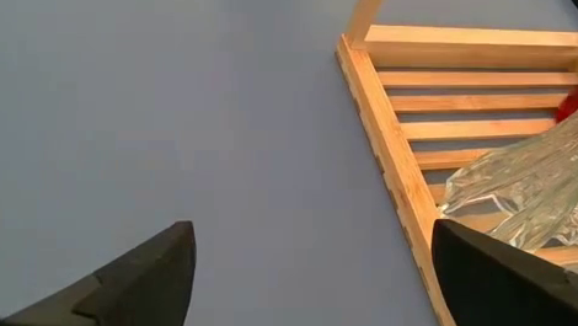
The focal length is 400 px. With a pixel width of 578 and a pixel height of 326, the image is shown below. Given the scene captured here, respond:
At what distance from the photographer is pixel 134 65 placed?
0.286m

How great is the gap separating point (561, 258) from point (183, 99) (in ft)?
0.888

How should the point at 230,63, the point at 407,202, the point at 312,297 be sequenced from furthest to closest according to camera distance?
the point at 230,63
the point at 407,202
the point at 312,297

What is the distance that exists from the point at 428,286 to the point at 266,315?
0.096m

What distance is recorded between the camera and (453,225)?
101 mm

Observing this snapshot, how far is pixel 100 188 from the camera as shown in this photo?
0.740 feet

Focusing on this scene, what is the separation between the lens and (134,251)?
0.083 meters

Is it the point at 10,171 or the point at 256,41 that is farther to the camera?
the point at 256,41

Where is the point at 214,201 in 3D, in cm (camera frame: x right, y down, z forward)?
(-4.5, 2.3, 23.7)

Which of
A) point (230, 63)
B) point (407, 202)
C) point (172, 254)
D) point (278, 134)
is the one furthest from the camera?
point (230, 63)

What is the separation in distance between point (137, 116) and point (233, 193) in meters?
0.084

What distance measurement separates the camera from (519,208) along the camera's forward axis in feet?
0.783

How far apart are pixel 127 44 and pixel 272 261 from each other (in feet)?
0.645

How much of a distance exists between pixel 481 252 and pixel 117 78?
261 millimetres

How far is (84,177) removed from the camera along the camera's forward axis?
0.747ft

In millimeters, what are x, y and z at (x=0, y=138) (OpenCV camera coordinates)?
(-173, -15, 231)

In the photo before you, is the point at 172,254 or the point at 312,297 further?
the point at 312,297

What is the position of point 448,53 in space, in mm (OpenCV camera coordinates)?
(133, -91, 344)

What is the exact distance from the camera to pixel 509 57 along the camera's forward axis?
1.200 feet

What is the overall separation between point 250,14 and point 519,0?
1.030 feet

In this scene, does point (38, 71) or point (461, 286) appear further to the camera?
point (38, 71)

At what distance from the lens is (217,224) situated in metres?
0.229

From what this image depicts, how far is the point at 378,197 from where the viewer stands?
0.864 feet
